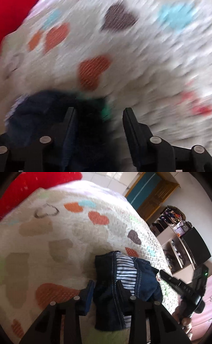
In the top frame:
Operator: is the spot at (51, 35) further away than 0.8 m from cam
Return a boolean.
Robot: false
